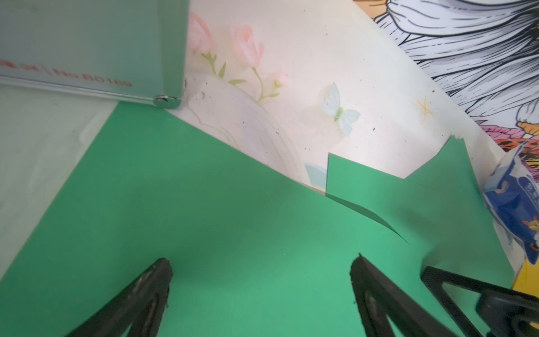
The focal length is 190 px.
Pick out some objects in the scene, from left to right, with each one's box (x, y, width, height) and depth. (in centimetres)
- green paper sheet: [0, 103, 458, 234]; 11.7 cm
- green paper sheet: [326, 141, 187, 190]; 21.4 cm

